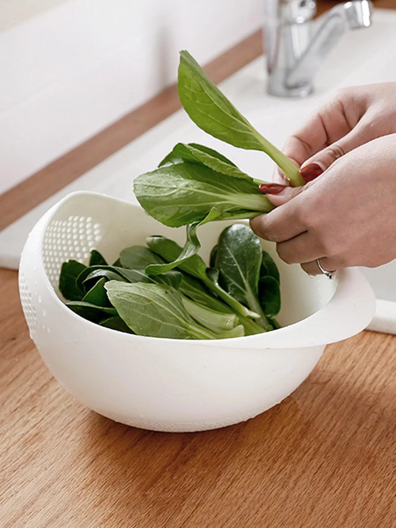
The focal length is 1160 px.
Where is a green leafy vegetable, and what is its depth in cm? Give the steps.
Pixel: (197, 195)
Edge pixels: (134, 189), (270, 201)
Size in the image = √((270 - 134)² + (201 - 189)²) = 137 px
Real size ≈ 10.1 cm
Depth = focal length × real size / size in the image = 1160 × 10.1 / 137 = 85.5 cm
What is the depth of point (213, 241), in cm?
96.3
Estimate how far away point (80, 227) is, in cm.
93.5
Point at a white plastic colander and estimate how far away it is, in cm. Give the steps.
Pixel: (175, 363)
Edge pixels: (22, 294), (315, 361)
Size in the image = √((315 - 22)² + (361 - 294)²) = 301 px
Real size ≈ 20.9 cm
Depth = focal length × real size / size in the image = 1160 × 20.9 / 301 = 80.5 cm
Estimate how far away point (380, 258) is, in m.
0.85
